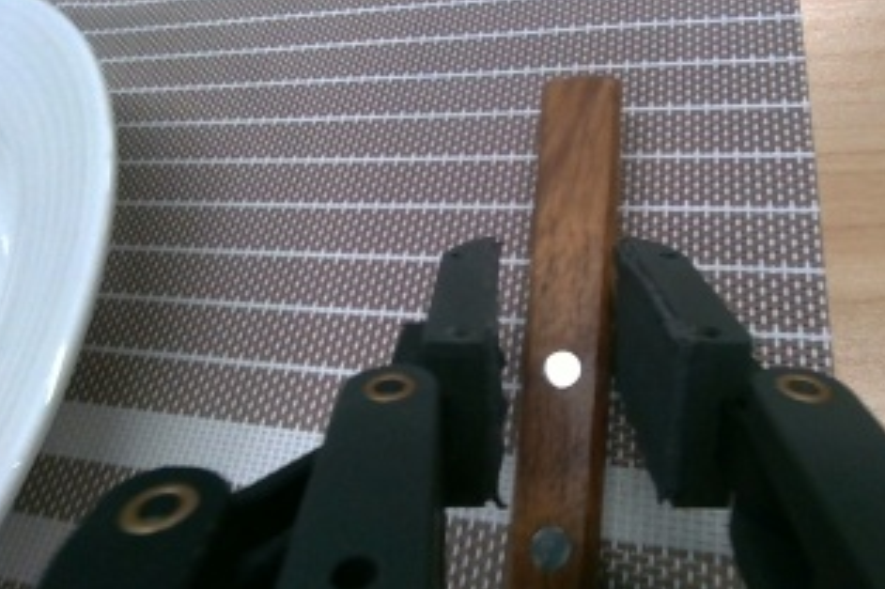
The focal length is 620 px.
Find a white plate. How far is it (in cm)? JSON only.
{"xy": [12, 114], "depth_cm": 13.6}
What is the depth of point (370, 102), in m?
0.15
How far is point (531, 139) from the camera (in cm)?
13.8
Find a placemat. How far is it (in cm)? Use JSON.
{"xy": [331, 63], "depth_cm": 16.4}
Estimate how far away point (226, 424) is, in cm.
12.2
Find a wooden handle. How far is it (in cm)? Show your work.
Pixel: (562, 412)
Edges: (526, 334), (607, 339)
Size in the image = √((607 - 526)² + (339 - 334)²) = 81 px
Physical size ≈ 1.2 cm
Depth = focal length × physical size / size in the image = 620 × 1.2 / 81 = 9.2 cm
